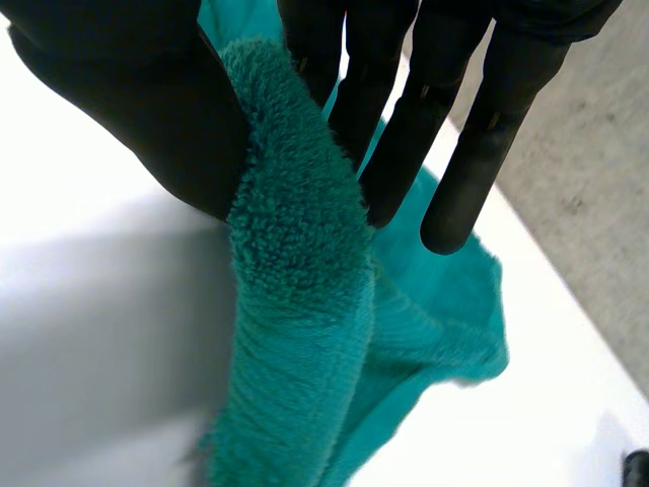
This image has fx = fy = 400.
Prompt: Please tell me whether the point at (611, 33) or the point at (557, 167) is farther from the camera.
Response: The point at (557, 167)

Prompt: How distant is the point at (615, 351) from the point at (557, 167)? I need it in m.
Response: 0.268 m

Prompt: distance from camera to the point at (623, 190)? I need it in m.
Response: 0.525 m

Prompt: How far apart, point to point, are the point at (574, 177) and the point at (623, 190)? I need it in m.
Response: 0.060 m

